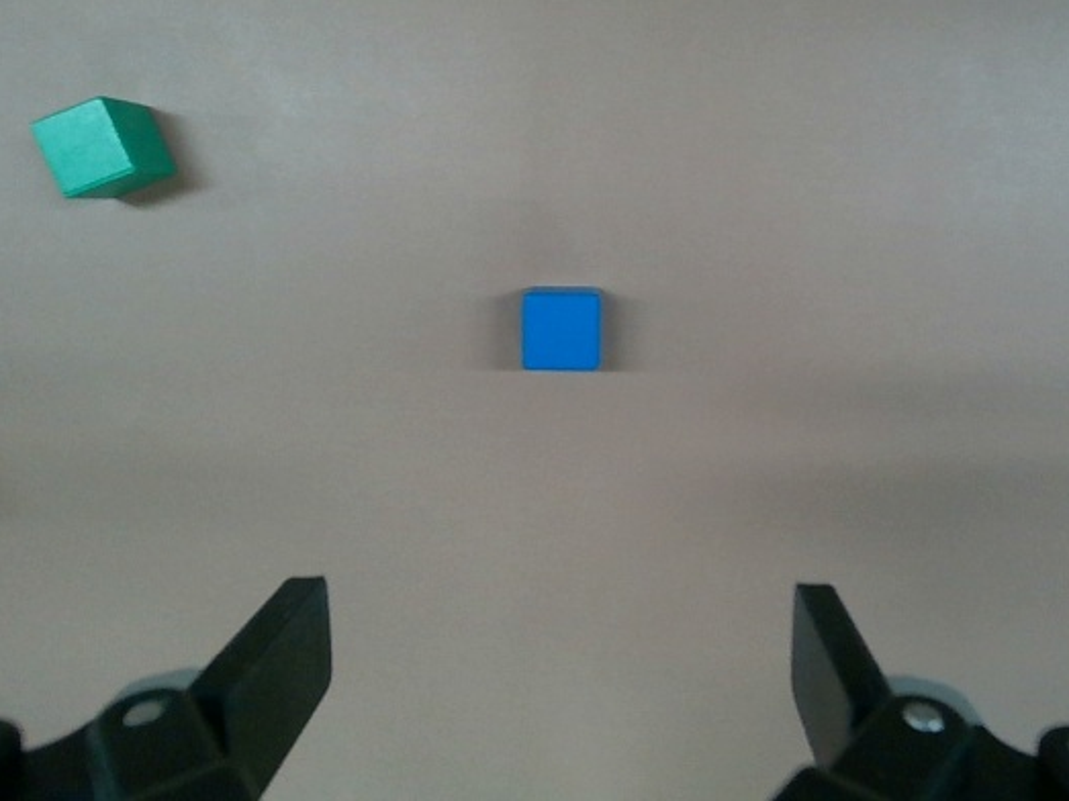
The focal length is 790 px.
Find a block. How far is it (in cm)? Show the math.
Pixel: (101, 146)
Edge pixels: (84, 103), (122, 193)
Apparent size = sqrt((122 - 84)**2 + (193 - 103)**2) = 98 px
Physical size ~ 5.8 cm
Distance = focal length * physical size / apparent size = 790 * 5.8 / 98 = 46.8 cm
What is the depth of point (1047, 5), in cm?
52.8
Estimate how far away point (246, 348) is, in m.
0.55
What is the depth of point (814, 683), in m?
0.13
